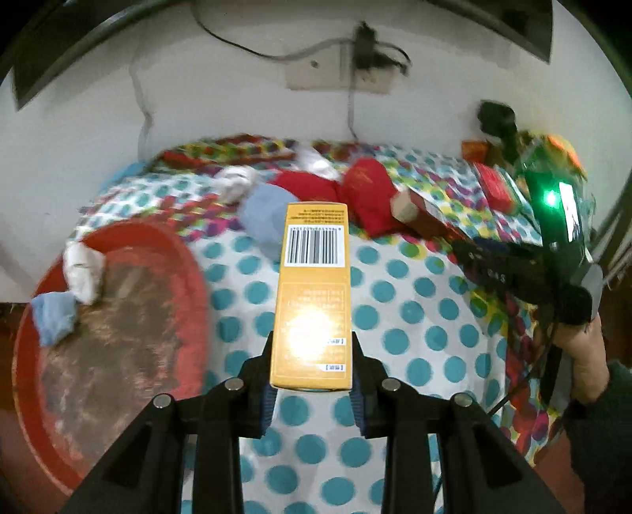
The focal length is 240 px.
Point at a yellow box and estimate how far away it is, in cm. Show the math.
Position in the image: (312, 318)
Edge pixels: (277, 295), (350, 297)
Span in the image = √((350 − 277)² + (297 − 295)²) = 73 px
Real span ≈ 2.8 cm
Distance = focal length × real span ÷ span in the image = 240 × 2.8 ÷ 73 = 9.2 cm
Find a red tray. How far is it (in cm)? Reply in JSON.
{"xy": [148, 256], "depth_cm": 24.8}
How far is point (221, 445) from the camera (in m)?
0.048
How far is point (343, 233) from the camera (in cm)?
10.5
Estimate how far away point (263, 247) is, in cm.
23.6
